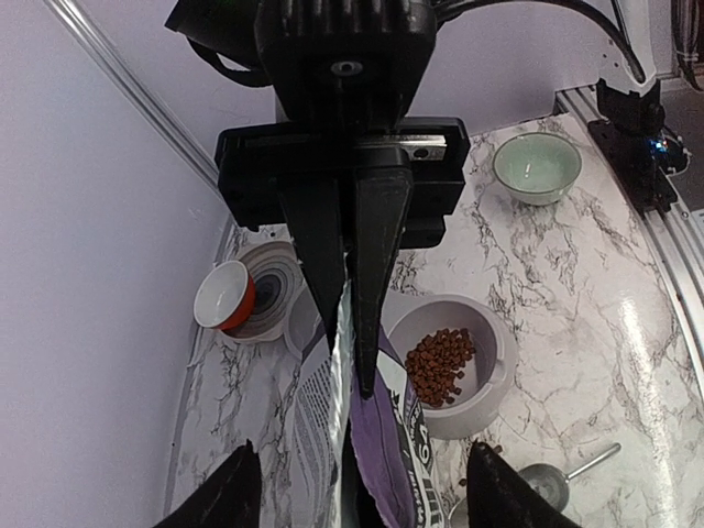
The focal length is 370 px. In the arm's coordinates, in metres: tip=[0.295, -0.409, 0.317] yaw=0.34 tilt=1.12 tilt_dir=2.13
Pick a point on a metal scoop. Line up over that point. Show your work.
Metal scoop: pixel (546, 479)
Going straight down, the gripper lands at: (362, 464)
Error right in the picture ≈ 0.060 m
Error up in the picture ≈ -0.002 m
Picture right, in the arm's axes = (cos(yaw), sin(yaw)) = (cos(0.34), sin(0.34)) = (0.943, 0.333)
Picture up, in the arm's axes = (-sin(yaw), cos(yaw)) = (-0.333, 0.943)
Move = error right × picture right + error up × picture up = 0.060 × (0.943, 0.333) + (-0.002) × (-0.333, 0.943) = (0.057, 0.018) m
Target = tip + move = (0.295, -0.409) + (0.057, 0.018) = (0.352, -0.391) m
Length of the move = √(0.057² + 0.018²) = 0.060 m
Already lined up (within 0.02 m)? 0.060 ≥ 0.02, so no
